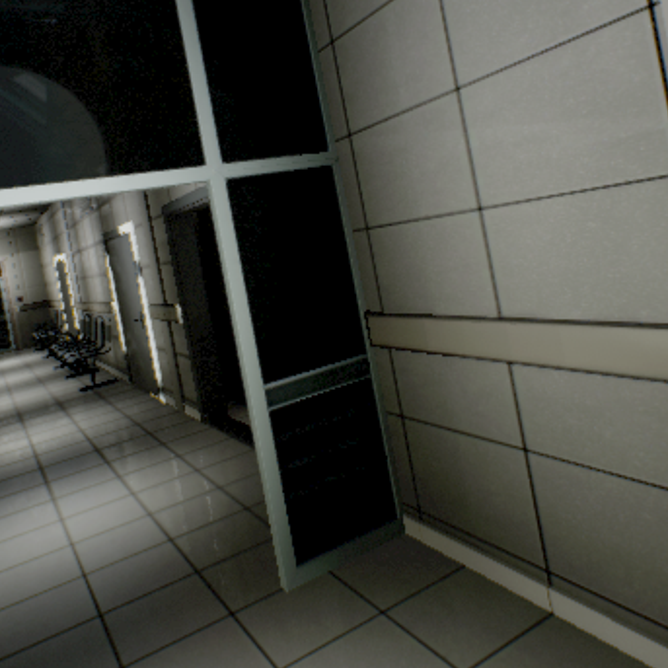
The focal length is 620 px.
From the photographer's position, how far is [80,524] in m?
4.44

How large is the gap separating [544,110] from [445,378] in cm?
131

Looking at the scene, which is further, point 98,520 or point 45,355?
point 45,355

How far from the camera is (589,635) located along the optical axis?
256 cm

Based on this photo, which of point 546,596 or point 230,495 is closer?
point 546,596

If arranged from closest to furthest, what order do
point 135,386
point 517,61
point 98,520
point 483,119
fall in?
point 517,61 < point 483,119 < point 98,520 < point 135,386

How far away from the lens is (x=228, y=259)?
2.94 m

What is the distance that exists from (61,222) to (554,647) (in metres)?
12.1

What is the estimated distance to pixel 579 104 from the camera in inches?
77.0

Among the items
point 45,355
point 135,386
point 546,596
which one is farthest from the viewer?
point 45,355

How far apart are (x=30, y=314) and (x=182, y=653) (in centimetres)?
1614

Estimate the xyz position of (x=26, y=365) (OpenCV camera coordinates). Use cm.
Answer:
(-663, 57, 1346)

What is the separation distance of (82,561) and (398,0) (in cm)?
354

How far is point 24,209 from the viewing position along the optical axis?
1283 cm

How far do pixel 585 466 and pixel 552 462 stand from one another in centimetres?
15

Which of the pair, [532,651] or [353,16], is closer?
[532,651]

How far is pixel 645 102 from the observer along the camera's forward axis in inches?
70.0

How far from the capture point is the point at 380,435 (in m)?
3.47

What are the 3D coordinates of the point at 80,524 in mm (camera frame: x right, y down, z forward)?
(-1721, 1240, 4437)

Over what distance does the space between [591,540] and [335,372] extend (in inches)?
53.4

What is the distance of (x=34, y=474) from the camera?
18.8 feet

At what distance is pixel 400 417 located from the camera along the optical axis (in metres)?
3.34

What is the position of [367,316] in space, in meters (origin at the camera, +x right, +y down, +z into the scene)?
(0.17, -0.12, 3.28)
